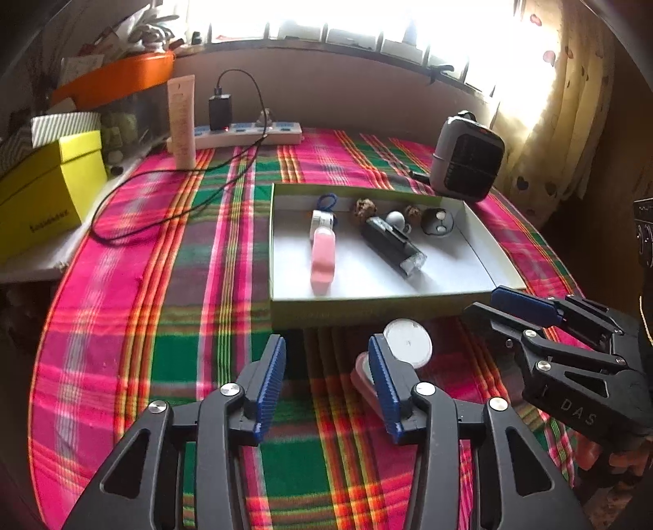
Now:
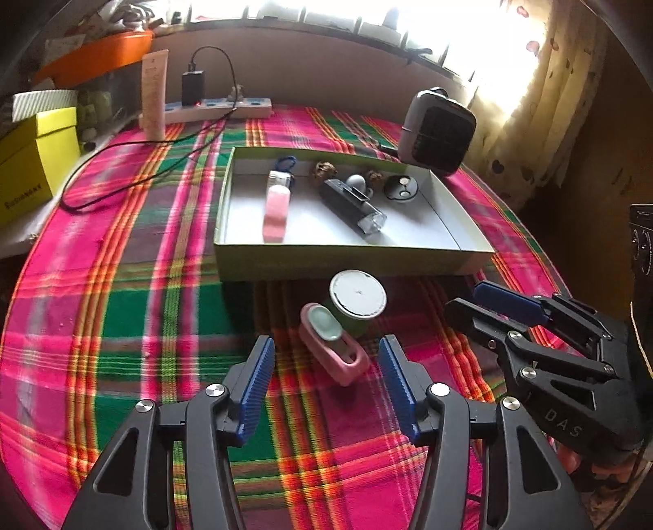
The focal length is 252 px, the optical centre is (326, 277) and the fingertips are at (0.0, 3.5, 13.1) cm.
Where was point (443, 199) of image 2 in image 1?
[476, 232]
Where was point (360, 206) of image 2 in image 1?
[402, 248]
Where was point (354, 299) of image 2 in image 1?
[404, 349]
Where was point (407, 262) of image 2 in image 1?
[450, 306]
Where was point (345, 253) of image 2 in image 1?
[395, 303]
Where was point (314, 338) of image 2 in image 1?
[366, 385]
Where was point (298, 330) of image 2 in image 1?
[350, 376]
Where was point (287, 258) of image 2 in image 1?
[340, 310]
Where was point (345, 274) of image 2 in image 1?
[395, 324]
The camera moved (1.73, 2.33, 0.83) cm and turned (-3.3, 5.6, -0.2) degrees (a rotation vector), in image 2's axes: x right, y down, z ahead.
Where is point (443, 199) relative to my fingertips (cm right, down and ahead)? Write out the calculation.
Match in image 1: (476, 232)
Lens distortion: too large to triangulate
Depth by eye ≈ 27.0 cm
Right of the camera ≈ 14.1 cm
Down from the camera ≈ -9.3 cm
From the fingertips = (right, down, depth) - fingertips = (14.1, -9.3, 27.0) - (0.0, 3.5, 13.1) = (14.1, -12.8, 13.9) cm
Between the fingers? no
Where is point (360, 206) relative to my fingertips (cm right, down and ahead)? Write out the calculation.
Match in image 1: (402, 248)
Lens distortion: small
Without the rotation = (402, 248) rotated by (3.3, -5.6, 0.2) degrees = (376, 234)
Disparity in y = 234 - 206 = 28 px
Pixels from centre = 234 - 277 = -43 px
Depth = (focal length · move down - pixels from centre · move ahead) / disparity = (252 · 2.33 - (-43) · 0.83) / 28 = (587.16 - (-35.69)) / 28 = 622.85 / 28 = 22.2 cm
Right of the camera ≈ 3.1 cm
Down from the camera ≈ -6.4 cm
From the fingertips = (right, down, depth) - fingertips = (3.1, -6.4, 22.2) - (0.0, 3.5, 13.1) = (3.1, -9.9, 9.1) cm
Between the fingers? no
